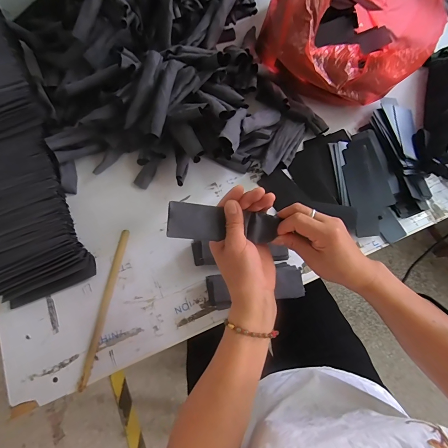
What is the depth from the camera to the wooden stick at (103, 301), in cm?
49.2
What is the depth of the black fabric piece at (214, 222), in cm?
34.5
